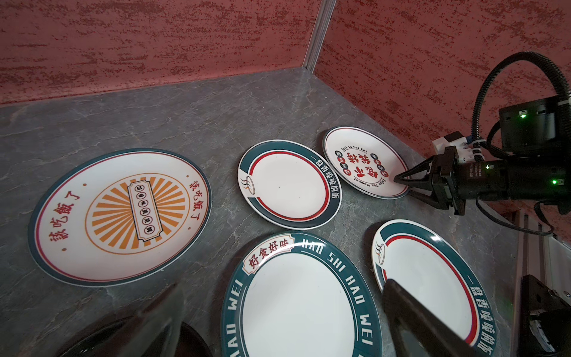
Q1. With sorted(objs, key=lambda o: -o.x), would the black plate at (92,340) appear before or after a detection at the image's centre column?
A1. after

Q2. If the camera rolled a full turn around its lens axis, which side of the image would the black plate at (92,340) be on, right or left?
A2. left

